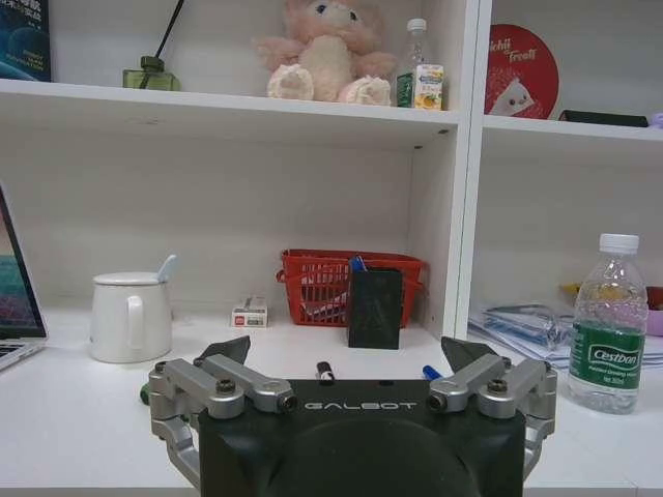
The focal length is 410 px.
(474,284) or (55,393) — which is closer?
(55,393)

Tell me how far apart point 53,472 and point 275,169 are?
61.6cm

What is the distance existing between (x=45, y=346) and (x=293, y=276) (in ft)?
1.112

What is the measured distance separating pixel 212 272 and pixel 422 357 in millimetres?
451

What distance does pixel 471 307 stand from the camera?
2.284 ft

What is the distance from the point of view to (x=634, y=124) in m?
0.743

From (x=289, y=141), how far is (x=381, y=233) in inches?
10.02

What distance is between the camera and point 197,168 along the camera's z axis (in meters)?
0.780

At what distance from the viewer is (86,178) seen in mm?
770

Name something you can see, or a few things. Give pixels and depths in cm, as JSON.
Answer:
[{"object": "bottle", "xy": [608, 332], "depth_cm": 38.4}, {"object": "shelves", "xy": [347, 349], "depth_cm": 54.7}]

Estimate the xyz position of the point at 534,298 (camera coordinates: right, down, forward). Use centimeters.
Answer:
(43.9, 9.9, 84.5)

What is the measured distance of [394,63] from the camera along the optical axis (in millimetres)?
694

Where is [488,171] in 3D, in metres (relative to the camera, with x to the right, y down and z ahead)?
(0.330, -0.163, 0.815)

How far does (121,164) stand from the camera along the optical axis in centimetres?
77.2

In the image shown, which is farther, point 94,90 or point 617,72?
point 617,72

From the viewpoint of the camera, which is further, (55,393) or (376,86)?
(376,86)

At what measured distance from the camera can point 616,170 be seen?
0.831 metres

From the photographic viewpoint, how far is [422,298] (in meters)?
0.706
